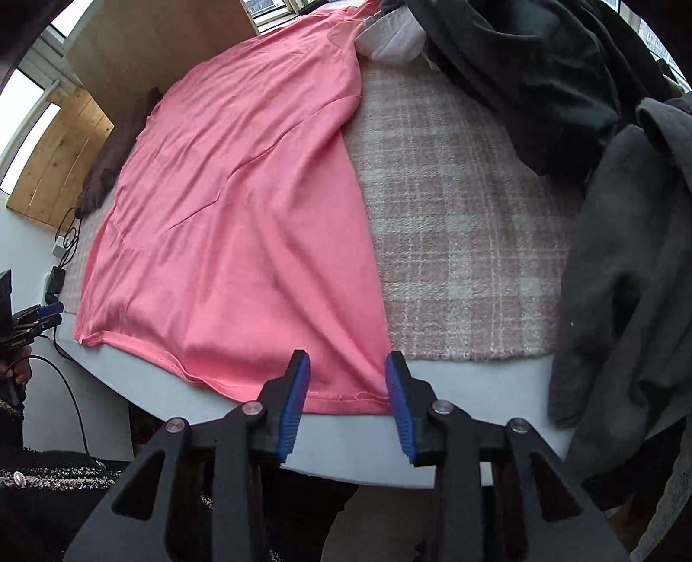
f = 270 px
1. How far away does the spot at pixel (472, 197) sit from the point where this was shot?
Roughly 13.5 cm.
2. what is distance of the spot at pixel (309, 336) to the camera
Somewhere near 14.3 cm.
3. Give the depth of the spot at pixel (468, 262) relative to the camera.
12.8 cm or so.
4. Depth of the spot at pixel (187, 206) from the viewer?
Looks like 20.7 cm.
